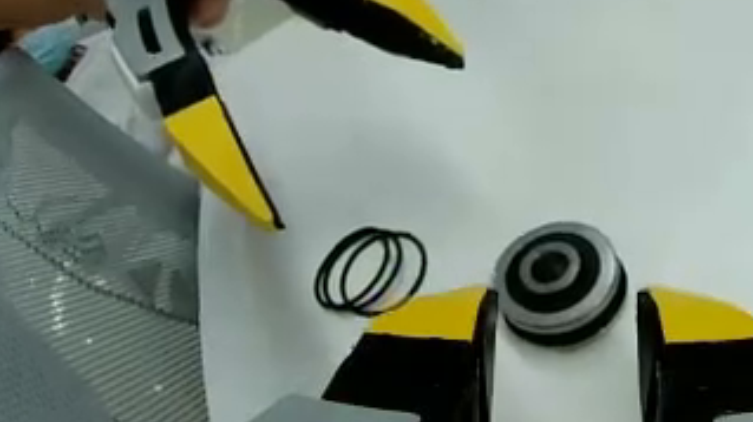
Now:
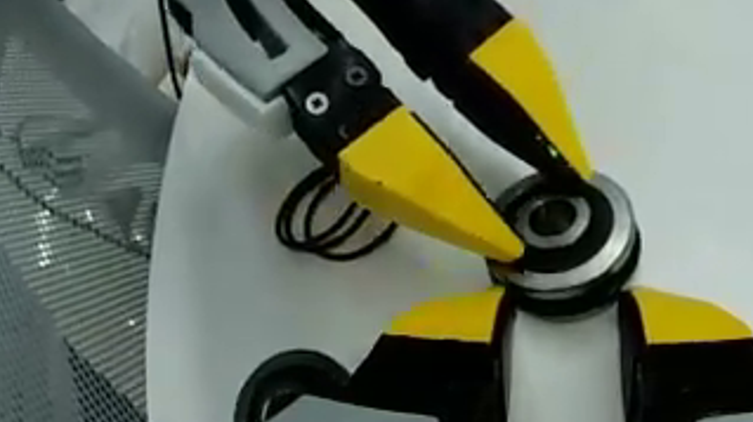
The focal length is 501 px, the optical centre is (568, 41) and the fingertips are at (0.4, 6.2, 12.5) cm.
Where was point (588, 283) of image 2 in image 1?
[582, 319]
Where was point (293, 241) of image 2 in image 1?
[332, 303]
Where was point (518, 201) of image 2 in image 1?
[519, 254]
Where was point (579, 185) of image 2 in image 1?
[571, 236]
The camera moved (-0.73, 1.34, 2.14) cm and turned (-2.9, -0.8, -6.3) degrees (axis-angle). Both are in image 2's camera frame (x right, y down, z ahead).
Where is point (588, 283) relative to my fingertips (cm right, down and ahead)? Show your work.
Same point in image 1: (582, 319)
Lens distortion: too large to triangulate
Depth by eye ≈ 11.4 cm
Right of the camera ≈ 0.5 cm
Down from the camera ≈ 6.0 cm
From the fingertips = (right, down, depth) − fingertips = (0.5, 6.0, 11.4) − (0.4, 6.2, 12.5) = (0.1, -0.2, -1.1) cm
If I closed now, would that point be between the fingertips? yes
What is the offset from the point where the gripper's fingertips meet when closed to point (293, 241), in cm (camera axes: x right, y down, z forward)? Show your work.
Same point in image 1: (332, 303)
Lens distortion: too large to triangulate
Depth by eye ≈ 15.3 cm
Right of the camera ≈ -10.0 cm
Down from the camera ≈ 7.3 cm
From the fingertips = (right, down, depth) − fingertips = (-10.0, 7.3, 15.3) − (0.4, 6.2, 12.5) = (-10.4, 1.1, 2.8) cm
If I closed now, would that point be between the fingertips? no
